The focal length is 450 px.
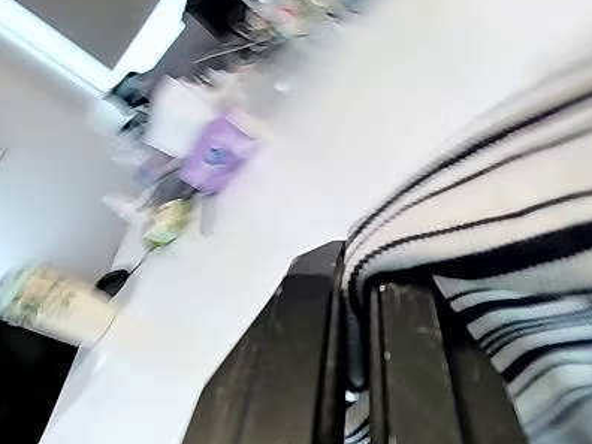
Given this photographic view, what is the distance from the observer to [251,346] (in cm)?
6.4

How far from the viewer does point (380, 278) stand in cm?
7.3

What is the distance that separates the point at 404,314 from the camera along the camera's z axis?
2.55 inches

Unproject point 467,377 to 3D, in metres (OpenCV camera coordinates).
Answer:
(0.022, 0.020, 0.056)

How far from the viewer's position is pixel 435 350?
2.33 inches

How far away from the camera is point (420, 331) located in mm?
62

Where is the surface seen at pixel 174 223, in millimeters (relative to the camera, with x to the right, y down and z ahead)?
(-190, 3, 766)

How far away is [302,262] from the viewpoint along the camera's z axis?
0.079 m

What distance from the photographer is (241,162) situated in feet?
2.292

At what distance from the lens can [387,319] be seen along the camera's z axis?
0.065 meters

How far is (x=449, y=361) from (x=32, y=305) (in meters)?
0.783

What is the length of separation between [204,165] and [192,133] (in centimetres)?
5.7

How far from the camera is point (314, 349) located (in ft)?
0.203

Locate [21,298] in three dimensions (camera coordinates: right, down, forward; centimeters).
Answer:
(-38.5, 11.0, 72.2)
